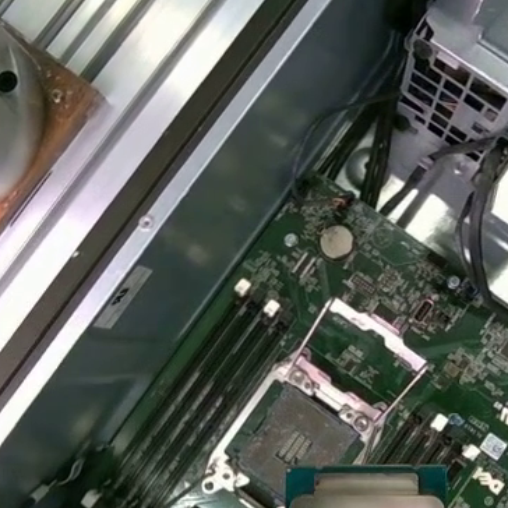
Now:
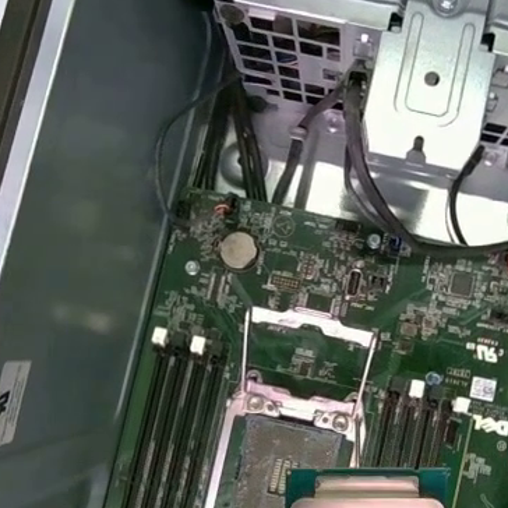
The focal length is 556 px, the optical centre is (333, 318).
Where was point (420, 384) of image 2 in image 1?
[444, 420]
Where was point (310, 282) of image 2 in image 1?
[384, 294]
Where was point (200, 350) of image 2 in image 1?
[271, 313]
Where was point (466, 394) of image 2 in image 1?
[478, 444]
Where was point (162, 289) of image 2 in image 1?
[258, 247]
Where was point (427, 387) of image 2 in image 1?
[448, 425]
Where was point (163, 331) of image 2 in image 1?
[247, 284]
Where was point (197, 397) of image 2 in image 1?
[250, 350]
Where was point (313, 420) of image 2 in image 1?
[339, 411]
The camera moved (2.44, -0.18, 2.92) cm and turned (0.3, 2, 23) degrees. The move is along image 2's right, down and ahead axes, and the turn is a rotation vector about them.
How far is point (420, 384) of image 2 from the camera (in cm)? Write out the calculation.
Same point in image 1: (444, 420)
Lens distortion: small
Without the rotation = (444, 420) rotated by (-0.3, -2, -23) degrees = (456, 375)
Shift in x = 456 - 420 = 36 px
Pixels from centre = 456 - 333 = 123 px
Depth = (focal length * move right - pixels from centre * move ahead) / shift = (556 * 2.44 - 123 * 2.92) / 36 = (1356.64 - 359.16) / 36 = 997.48 / 36 = 27.7 cm
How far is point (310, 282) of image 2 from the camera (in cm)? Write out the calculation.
Same point in image 1: (384, 294)
Lens distortion: small
Without the rotation = (384, 294) rotated by (-0.3, -2, -23) degrees = (352, 283)
Shift in x = 352 - 310 = 42 px
Pixels from centre = 352 - 333 = 19 px
Depth = (focal length * move right - pixels from centre * move ahead) / shift = (556 * 2.44 - 19 * 2.92) / 42 = (1356.64 - 55.48) / 42 = 1301.16 / 42 = 31.0 cm
